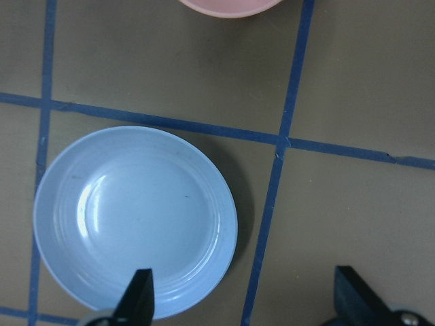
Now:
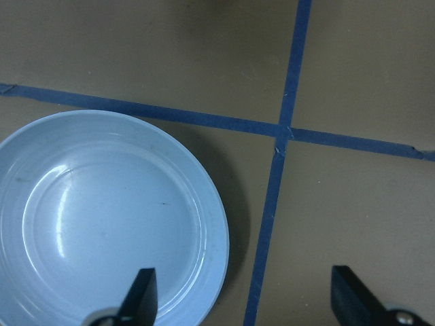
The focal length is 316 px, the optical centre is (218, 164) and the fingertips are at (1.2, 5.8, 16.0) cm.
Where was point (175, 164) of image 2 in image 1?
[196, 166]
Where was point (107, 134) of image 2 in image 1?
[142, 143]
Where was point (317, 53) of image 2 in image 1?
[311, 79]
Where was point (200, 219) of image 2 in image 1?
[214, 208]
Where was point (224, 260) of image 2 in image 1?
[233, 240]
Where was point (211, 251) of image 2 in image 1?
[222, 234]
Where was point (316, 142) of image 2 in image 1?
[309, 149]
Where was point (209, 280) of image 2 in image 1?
[221, 256]
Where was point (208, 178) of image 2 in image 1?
[221, 178]
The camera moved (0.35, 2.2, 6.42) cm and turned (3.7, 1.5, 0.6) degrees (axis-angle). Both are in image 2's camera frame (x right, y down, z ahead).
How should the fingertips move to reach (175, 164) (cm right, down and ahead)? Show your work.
In image 1: (196, 166)
Lens distortion: small
Corrected for the turn = (196, 166) rotated by (-3.7, -1.5, -0.6) degrees = (188, 187)
Disparity in y = 187 - 164 = 23 px
Pixels from centre = 187 - 164 = 23 px
Depth = (focal length × move down - pixels from centre × move ahead) / disparity = (316 × 2.2 - 23 × 6.42) / 23 = (695.2 - 147.66) / 23 = 547.54 / 23 = 23.8 cm
Right of the camera = (x - centre x) × depth / focal length = (175 - 218) × 23.8 / 316 = -3.2 cm
Down from the camera = (y - centre y) × depth / focal length = (164 - 164) × 23.8 / 316 = 0.0 cm
Offset = (right, down, depth) - fingertips = (-3.2, 0.0, 23.8) - (1.2, 5.8, 16.0) = (-4.4, -5.8, 7.8) cm
Is that point where the fingertips would close? no
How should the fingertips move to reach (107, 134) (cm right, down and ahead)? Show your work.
In image 1: (142, 143)
Lens distortion: small
Corrected for the turn = (142, 143) rotated by (-3.7, -1.5, -0.6) degrees = (133, 164)
Disparity in y = 164 - 134 = 30 px
Pixels from centre = 164 - 164 = 0 px
Depth = (focal length × move down - pixels from centre × move ahead) / disparity = (316 × 2.2 - 0 × 6.42) / 30 = (695.2 - 0) / 30 = 695.2 / 30 = 23.2 cm
Right of the camera = (x - centre x) × depth / focal length = (107 - 218) × 23.2 / 316 = -8.1 cm
Down from the camera = (y - centre y) × depth / focal length = (134 - 164) × 23.2 / 316 = -2.2 cm
Offset = (right, down, depth) - fingertips = (-8.1, -2.2, 23.2) - (1.2, 5.8, 16.0) = (-9.3, -8.0, 7.2) cm
Is that point where the fingertips would close? no
